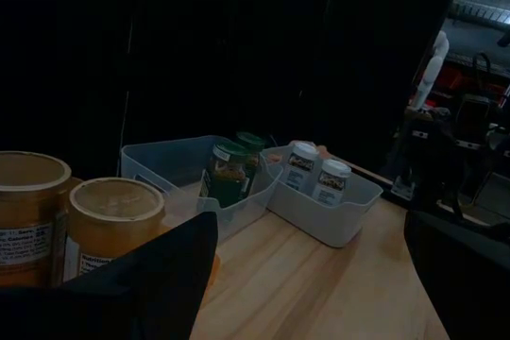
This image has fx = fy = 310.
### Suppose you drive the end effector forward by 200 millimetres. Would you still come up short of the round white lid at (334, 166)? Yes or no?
yes

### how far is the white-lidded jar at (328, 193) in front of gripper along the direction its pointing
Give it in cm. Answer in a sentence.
To be level with the white-lidded jar at (328, 193), the gripper must still advance 32.1 centimetres.

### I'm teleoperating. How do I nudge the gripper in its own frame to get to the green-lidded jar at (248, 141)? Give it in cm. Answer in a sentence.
Measured from the fingertips in the end effector's frame, the green-lidded jar at (248, 141) lies 6.1 centimetres left, 4.5 centimetres down and 30.5 centimetres forward.

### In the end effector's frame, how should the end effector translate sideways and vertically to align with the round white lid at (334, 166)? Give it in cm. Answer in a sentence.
The alignment correction needed for the round white lid at (334, 166) in gripper coordinates is 6.1 centimetres right and 8.9 centimetres down.

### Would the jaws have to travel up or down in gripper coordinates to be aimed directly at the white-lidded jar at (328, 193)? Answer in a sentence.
In the gripper frame, pointing straight at the white-lidded jar at (328, 193) requires the gripper to move down.

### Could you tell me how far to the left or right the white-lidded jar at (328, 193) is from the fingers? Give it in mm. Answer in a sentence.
Measured left/right from the fingertips, the white-lidded jar at (328, 193) sits 52 millimetres right.

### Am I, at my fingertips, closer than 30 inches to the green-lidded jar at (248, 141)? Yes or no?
yes

